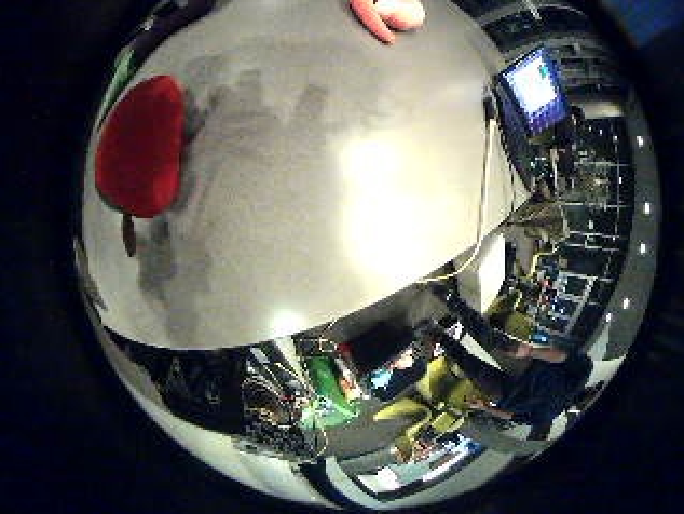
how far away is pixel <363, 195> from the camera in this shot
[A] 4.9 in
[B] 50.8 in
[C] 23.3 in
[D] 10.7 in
A
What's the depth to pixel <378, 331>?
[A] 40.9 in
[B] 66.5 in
A
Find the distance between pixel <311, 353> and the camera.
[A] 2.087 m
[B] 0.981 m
B
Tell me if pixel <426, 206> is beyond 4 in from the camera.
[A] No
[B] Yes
B
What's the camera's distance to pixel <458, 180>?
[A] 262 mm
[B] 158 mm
B
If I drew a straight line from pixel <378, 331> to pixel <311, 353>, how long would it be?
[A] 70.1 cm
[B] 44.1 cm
B
